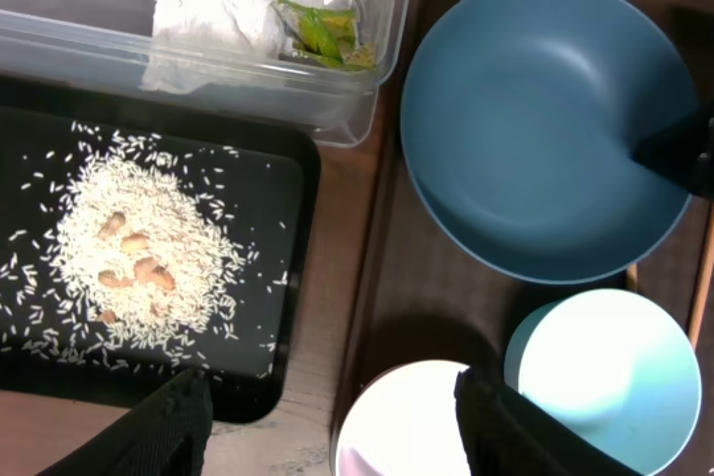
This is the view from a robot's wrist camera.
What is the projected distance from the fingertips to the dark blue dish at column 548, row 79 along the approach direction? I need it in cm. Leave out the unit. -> 27.7
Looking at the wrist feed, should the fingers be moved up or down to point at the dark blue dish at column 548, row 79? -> up
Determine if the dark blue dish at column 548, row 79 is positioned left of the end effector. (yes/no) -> No
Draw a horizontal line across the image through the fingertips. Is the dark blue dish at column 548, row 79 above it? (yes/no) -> Yes
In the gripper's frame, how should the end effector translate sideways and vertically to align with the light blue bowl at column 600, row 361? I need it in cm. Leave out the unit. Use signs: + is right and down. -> [19.2, 13.8]
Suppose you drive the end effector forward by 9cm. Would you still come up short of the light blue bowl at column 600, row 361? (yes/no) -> Yes
